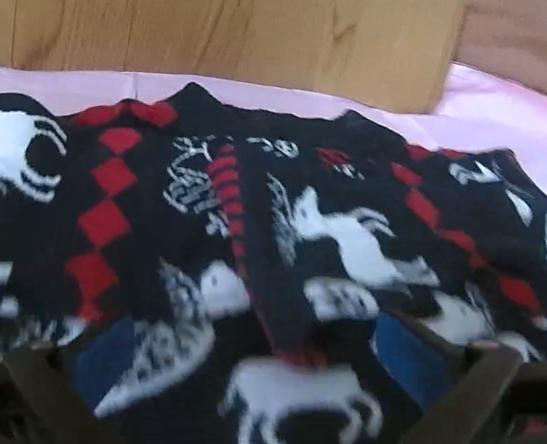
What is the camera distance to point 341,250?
20.7cm

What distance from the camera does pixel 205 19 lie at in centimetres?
34.1

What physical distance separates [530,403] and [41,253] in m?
0.157

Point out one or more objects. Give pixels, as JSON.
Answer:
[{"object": "little black sweater", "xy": [222, 223]}]

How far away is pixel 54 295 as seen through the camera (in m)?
0.157

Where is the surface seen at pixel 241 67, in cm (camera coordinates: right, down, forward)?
(-2.4, -11.8, 37.4)

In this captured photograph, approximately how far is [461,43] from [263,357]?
359 millimetres

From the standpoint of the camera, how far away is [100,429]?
69 millimetres

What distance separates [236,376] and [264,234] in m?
0.057

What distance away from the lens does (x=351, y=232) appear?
0.219 metres

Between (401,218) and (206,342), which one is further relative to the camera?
(401,218)

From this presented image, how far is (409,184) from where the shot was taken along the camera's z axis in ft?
0.881

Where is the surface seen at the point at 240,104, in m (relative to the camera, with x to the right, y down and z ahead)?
(-0.024, -0.084, 0.354)

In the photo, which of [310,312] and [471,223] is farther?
[471,223]

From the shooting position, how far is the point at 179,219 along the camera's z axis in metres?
0.214

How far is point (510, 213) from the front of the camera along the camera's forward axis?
26.2 cm

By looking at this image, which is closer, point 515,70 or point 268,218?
point 268,218

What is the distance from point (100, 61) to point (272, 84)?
13.6 cm
